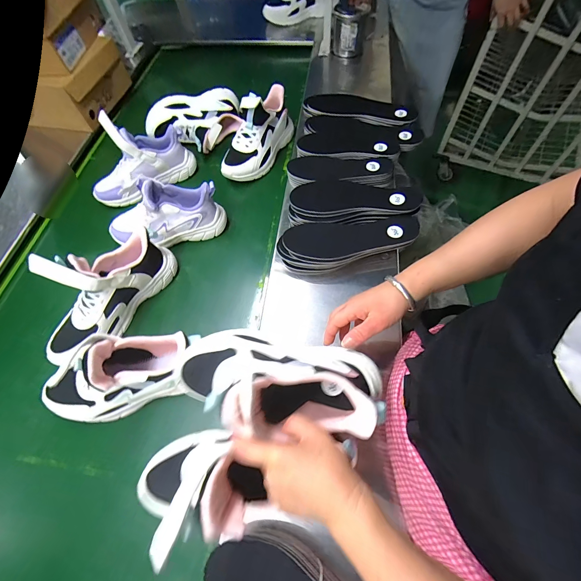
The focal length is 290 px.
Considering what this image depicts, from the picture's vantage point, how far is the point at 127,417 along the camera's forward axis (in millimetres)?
473

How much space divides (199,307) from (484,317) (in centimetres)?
44.5

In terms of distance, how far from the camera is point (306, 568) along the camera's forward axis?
0.326m

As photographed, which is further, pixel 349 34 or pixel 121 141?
pixel 349 34

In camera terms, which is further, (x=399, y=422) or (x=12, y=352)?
(x=12, y=352)

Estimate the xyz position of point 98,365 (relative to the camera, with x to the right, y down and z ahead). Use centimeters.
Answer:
(-27.4, 10.6, 42.0)

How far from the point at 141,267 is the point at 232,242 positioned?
0.194 meters

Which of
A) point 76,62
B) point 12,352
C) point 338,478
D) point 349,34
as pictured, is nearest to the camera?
point 338,478

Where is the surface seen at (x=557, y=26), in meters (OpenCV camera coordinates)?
(0.993, -0.982, 1.095)

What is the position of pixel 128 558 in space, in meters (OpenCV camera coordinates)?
(-0.221, 0.365, 0.402)

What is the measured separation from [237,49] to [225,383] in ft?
4.026

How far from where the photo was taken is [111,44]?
77.7 cm

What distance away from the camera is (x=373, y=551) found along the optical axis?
0.231m

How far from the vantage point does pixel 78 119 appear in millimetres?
773

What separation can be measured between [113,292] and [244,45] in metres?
1.048

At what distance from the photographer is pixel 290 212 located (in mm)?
572

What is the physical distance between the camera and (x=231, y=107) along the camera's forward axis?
29.88 inches

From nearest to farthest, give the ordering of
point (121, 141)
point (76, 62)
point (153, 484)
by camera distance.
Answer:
point (153, 484) → point (121, 141) → point (76, 62)

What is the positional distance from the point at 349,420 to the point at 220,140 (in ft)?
2.537

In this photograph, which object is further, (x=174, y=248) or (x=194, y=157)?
(x=194, y=157)

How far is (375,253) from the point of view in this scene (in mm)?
544

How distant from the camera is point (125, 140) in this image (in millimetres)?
613

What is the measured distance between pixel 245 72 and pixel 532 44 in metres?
1.120
